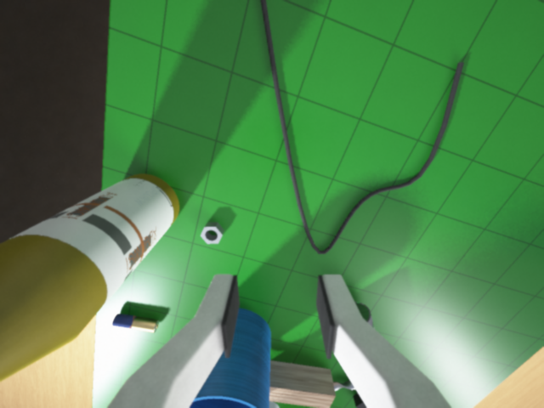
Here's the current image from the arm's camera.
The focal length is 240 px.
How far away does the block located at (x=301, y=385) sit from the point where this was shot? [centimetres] 30.6 cm
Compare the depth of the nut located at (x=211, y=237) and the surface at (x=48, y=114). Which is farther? the surface at (x=48, y=114)
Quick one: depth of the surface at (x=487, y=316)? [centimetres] 29.1 cm
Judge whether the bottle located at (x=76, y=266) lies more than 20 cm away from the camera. no
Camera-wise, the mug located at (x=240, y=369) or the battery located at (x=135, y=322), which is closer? the mug
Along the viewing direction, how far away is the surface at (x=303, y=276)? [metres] 0.270 m
